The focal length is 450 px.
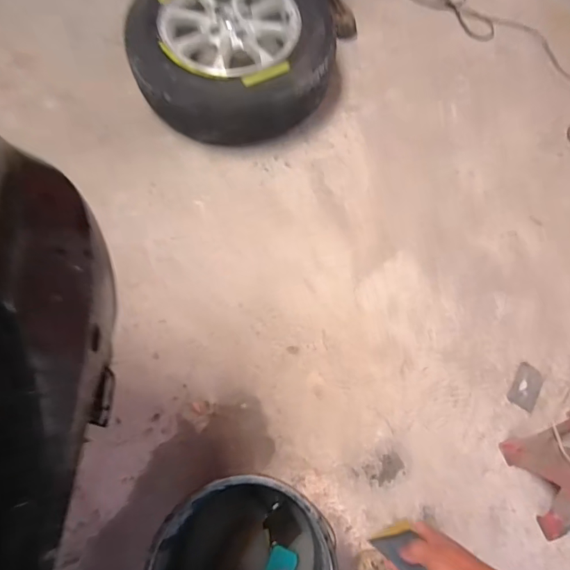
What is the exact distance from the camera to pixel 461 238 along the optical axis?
129.2 centimetres

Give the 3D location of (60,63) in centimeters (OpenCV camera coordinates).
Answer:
(-75.3, -74.6, 153.4)

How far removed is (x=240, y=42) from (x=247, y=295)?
2.396 feet

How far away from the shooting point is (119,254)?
123.8 cm

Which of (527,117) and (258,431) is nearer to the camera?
(258,431)

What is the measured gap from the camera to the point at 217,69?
1.240m

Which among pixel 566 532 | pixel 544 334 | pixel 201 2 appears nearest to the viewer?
pixel 566 532

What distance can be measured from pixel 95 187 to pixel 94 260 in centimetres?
85.9

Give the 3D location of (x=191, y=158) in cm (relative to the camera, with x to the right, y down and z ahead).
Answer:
(-27.8, -37.8, 134.7)

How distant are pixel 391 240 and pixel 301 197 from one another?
29.5cm

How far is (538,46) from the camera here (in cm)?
152.8

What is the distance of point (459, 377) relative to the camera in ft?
3.773

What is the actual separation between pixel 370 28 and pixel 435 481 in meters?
1.489

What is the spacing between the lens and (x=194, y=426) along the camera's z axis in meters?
1.080

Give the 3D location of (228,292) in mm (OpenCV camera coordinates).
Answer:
(-151, 21, 1212)

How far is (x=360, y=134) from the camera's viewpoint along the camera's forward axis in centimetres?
140.4

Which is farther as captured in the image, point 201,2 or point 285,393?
point 201,2

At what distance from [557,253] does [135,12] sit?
4.640 feet

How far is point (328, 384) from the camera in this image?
114.0 cm

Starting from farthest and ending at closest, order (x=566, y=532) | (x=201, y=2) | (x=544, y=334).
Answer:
1. (x=201, y=2)
2. (x=544, y=334)
3. (x=566, y=532)

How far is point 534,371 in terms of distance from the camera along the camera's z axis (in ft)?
3.721

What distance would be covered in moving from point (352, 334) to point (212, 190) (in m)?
0.582

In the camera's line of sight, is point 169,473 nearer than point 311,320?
Yes
